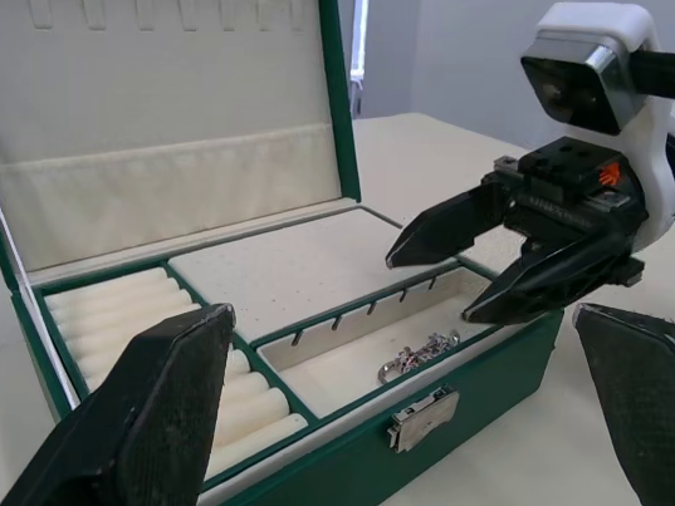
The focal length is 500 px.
Point <337, 290> to point <336, 151>, how far? Report lengths in mm. 141
Who's farther from the camera here, point <631, 409> or point <246, 286>? point <246, 286>
Is it point <510, 225> or point <152, 332> that's farther from the camera? point <510, 225>
Estimate, in the real 3D scene, the distance from point <246, 286> to point <631, 409>. Report lengths in mm. 206
